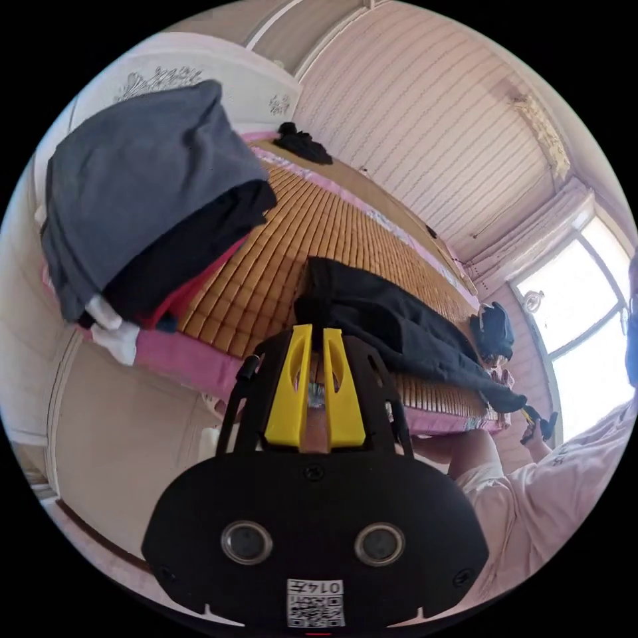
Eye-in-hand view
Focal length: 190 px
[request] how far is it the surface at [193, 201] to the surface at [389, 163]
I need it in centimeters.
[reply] 239.2
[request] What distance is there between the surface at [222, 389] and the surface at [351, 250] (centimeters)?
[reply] 60.4
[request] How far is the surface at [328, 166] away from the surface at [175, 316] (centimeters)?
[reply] 169.3
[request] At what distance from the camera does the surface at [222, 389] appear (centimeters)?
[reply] 30.2
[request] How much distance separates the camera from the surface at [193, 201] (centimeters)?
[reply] 15.2
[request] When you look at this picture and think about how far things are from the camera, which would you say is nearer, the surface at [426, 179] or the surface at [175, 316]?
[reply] surface at [175, 316]
